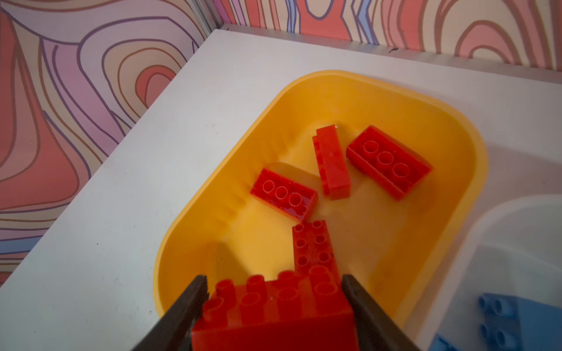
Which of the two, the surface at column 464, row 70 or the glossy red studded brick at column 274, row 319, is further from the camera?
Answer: surface at column 464, row 70
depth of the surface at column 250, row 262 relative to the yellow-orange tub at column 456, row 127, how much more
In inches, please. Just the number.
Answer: 2.7
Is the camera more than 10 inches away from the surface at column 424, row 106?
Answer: no
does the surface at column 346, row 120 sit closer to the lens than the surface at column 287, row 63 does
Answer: yes
